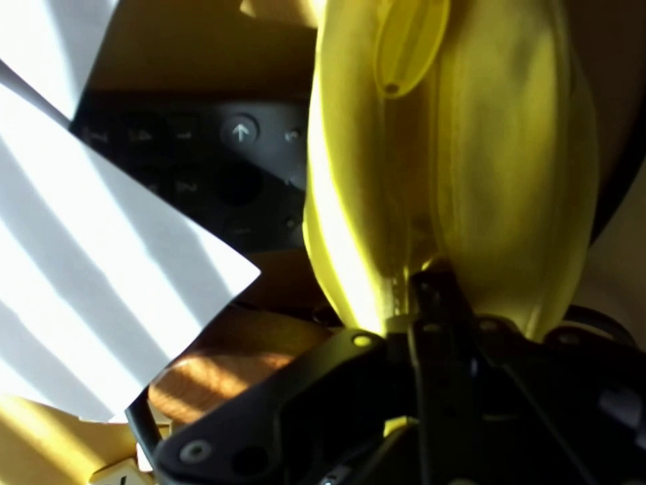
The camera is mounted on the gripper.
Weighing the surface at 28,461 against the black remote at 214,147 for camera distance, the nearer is the black remote at 214,147.
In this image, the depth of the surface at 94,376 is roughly 14 cm.
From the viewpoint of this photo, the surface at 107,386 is 14 cm away.
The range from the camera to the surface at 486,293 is 14 cm.
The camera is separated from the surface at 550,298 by 14 cm.
